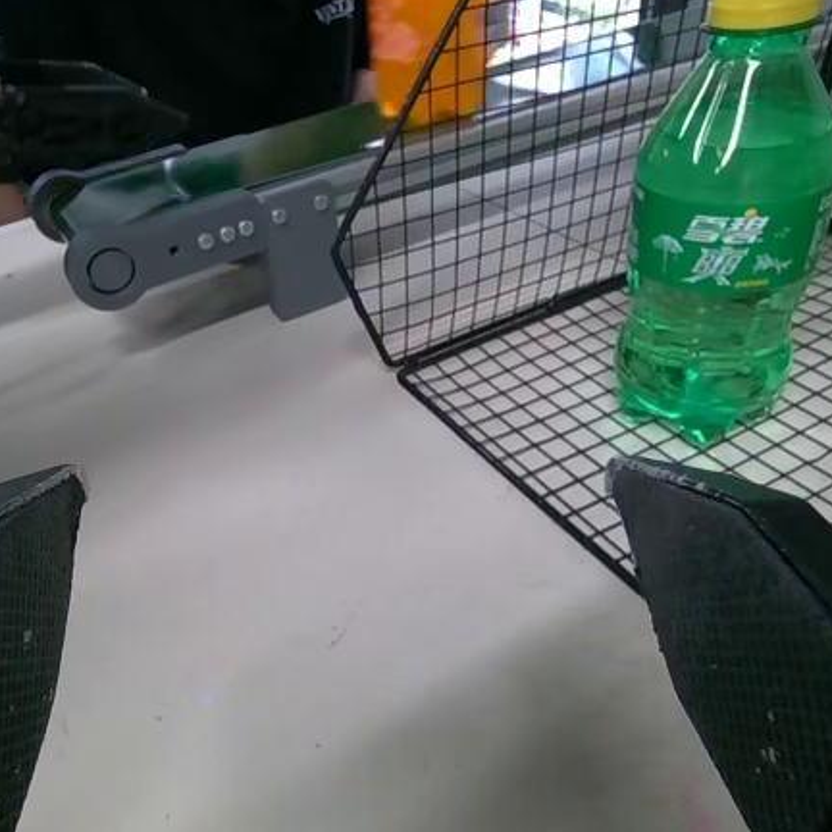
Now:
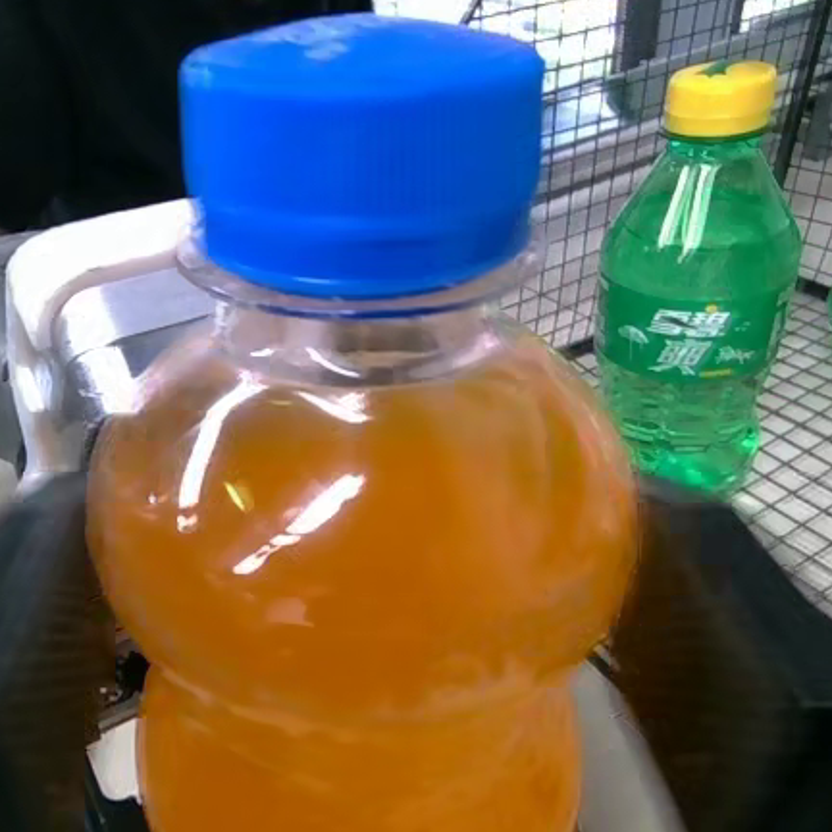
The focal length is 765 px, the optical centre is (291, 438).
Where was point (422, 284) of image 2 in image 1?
moved
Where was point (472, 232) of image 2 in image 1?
moved
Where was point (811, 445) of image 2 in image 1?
out of view
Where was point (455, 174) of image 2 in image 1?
out of view
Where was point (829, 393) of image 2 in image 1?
out of view
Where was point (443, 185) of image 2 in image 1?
out of view
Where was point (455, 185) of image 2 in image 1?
out of view
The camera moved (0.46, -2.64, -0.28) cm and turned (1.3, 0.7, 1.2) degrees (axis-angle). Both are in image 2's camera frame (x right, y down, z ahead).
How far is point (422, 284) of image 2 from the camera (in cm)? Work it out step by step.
Match in image 1: it moved, so can't triangulate
Depth ≈ 5.9 cm
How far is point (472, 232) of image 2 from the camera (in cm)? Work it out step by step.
Match in image 1: it moved, so can't triangulate
Depth ≈ 5.7 cm
